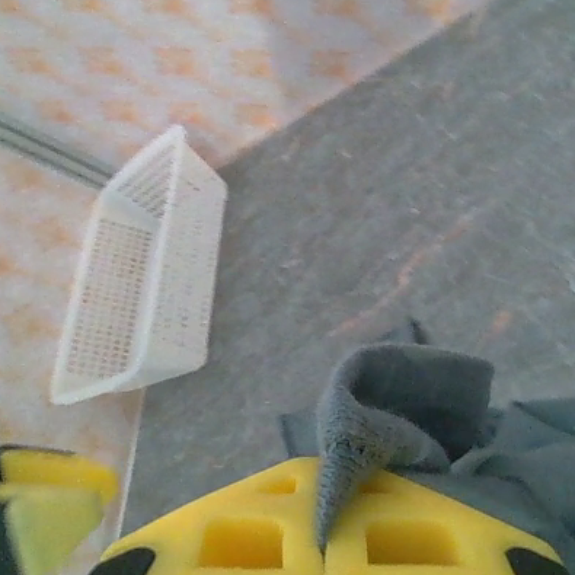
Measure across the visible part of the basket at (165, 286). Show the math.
True size ~ 33.8 cm
Opposite edges: (124, 389), (180, 128)
Size in pixels = sqrt((180 - 124)**2 + (389 - 128)**2) = 267 px
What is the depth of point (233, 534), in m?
0.072
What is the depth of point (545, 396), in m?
0.398
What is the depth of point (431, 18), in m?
0.608
